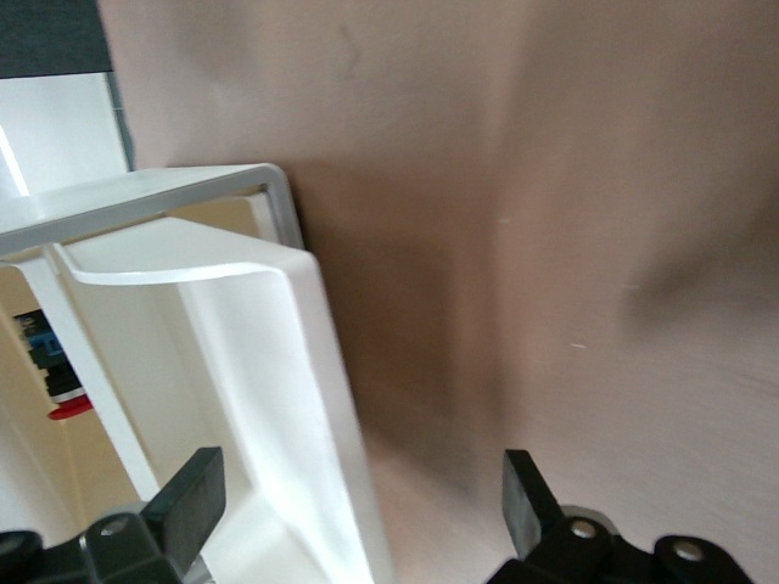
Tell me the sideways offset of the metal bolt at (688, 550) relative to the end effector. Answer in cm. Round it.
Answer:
Around 7 cm to the right.
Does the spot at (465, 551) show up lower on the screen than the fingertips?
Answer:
Yes.
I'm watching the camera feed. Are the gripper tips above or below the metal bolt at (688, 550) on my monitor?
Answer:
The gripper tips appear above the metal bolt at (688, 550) in the 2D image.
